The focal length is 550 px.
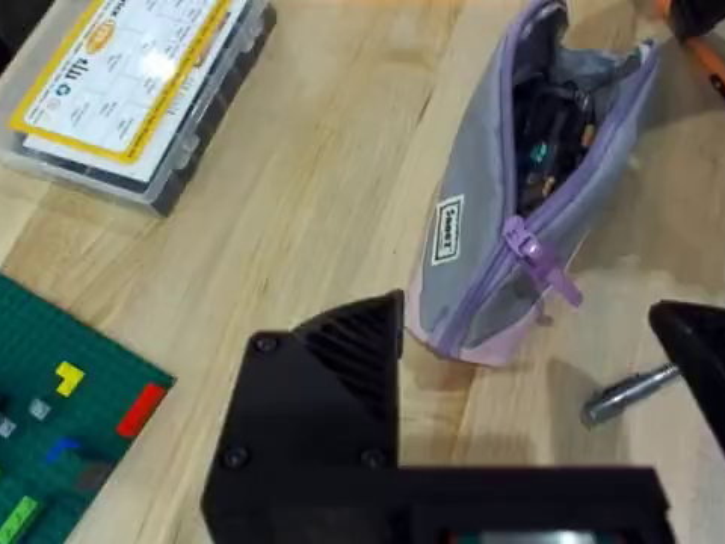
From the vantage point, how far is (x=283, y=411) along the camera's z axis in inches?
4.62

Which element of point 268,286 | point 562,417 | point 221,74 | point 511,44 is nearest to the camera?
point 511,44

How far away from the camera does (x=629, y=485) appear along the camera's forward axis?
3.33 inches

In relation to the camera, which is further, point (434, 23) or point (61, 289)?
point (434, 23)

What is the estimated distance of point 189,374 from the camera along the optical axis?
1.159 feet

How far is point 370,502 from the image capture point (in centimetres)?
9.0

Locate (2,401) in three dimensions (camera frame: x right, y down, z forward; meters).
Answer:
(-0.217, 0.078, 0.351)

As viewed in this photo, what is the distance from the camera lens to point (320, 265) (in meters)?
0.373

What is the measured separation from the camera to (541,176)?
1.168 feet

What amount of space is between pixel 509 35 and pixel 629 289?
0.179 meters

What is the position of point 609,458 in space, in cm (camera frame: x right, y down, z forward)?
(14.7, 11.1, 31.6)

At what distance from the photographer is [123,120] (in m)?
0.381

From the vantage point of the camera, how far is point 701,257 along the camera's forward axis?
0.356m

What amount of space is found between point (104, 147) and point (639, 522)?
14.95 inches

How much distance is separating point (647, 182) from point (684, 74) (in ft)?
0.342

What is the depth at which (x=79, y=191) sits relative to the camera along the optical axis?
408 millimetres

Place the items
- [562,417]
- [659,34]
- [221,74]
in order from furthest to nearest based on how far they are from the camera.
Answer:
[659,34] > [221,74] > [562,417]

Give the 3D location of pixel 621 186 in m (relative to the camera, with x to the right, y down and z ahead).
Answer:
(0.184, -0.061, 0.379)

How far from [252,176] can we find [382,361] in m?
0.294

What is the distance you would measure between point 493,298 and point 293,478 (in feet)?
0.665

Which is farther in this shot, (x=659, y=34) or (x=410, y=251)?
(x=659, y=34)

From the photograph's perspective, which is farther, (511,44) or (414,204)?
(414,204)

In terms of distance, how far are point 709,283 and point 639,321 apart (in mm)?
56
